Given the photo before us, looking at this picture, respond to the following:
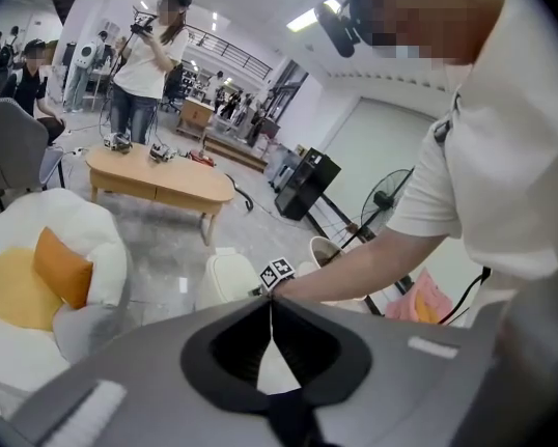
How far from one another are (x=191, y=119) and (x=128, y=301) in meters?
3.301

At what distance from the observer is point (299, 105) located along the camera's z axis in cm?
390.1

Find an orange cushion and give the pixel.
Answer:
(61,268)

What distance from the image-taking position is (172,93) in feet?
7.751

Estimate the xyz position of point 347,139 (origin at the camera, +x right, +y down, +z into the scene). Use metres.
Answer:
(1.369, -1.634, 2.750)

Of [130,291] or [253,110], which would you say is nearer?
[130,291]

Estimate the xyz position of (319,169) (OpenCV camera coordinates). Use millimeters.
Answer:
(556, -723, 2025)

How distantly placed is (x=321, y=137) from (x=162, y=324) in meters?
3.700

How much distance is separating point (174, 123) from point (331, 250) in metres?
3.780

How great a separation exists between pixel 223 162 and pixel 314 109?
2656mm

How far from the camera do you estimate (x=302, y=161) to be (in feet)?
7.279

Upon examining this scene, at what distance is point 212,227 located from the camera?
107.4 cm

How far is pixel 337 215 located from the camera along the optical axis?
2.575 m

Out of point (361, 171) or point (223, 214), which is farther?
point (361, 171)

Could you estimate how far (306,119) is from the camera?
3.548 m

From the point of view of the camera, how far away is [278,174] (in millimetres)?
2979

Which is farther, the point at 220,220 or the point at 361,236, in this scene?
the point at 361,236

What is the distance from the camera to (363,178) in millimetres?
2430
